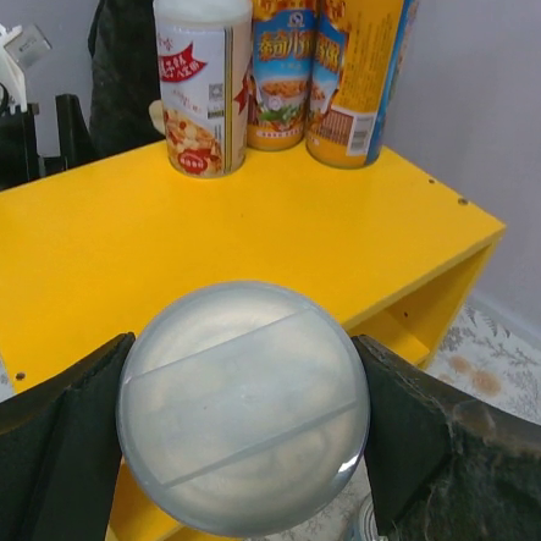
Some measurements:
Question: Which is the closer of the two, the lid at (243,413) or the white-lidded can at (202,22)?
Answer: The lid.

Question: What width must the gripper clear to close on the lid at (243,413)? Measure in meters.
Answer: About 0.062 meters across.

